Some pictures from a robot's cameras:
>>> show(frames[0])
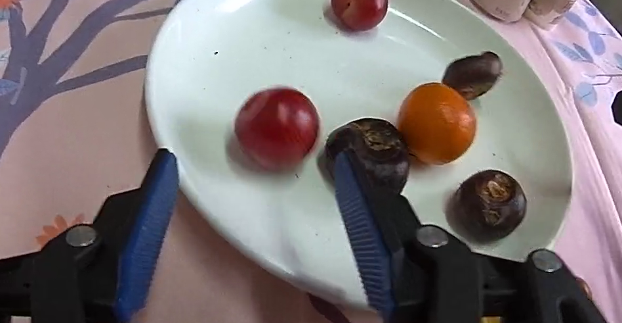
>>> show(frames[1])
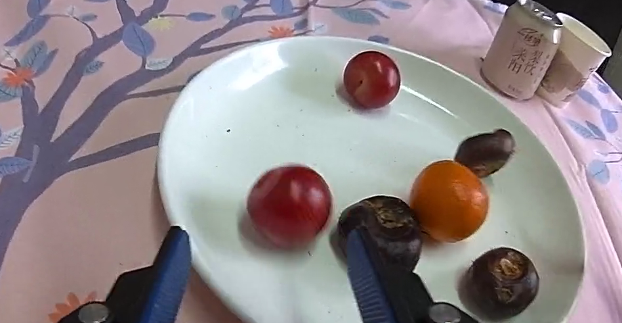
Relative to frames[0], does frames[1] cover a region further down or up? Up
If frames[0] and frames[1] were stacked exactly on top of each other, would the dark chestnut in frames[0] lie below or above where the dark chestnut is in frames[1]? Above
